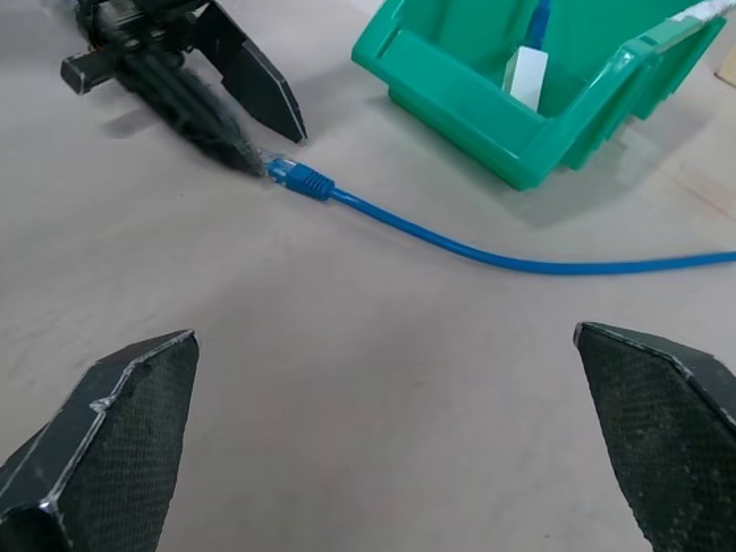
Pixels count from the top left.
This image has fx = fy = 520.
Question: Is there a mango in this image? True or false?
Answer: false

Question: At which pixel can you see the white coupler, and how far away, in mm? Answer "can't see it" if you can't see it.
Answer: x=530, y=77, 281 mm

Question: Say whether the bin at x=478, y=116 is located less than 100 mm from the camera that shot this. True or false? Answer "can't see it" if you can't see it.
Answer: false

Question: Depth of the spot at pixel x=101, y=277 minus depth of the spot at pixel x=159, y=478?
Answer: ~105 mm

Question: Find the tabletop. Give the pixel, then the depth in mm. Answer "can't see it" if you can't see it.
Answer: x=360, y=367, 182 mm

